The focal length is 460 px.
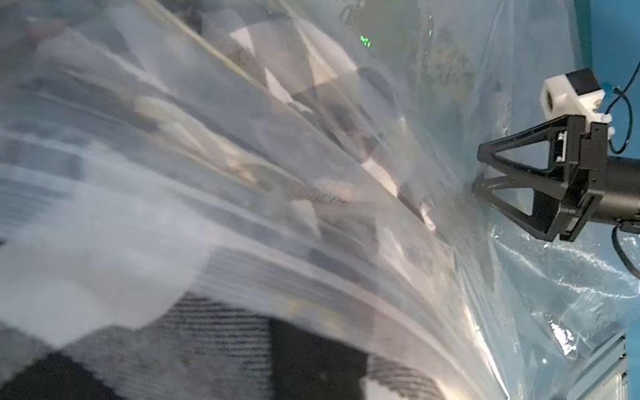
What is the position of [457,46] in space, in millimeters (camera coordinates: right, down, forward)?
(128, -132, 401)

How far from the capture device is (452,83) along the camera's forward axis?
403mm

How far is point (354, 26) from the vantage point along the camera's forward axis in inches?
13.35

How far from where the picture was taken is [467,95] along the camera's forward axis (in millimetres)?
416

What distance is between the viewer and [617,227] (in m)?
0.349

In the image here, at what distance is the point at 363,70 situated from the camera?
33.8 centimetres

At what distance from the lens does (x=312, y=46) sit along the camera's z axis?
310 millimetres

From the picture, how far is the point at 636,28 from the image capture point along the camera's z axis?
549 millimetres

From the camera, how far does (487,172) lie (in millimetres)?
425
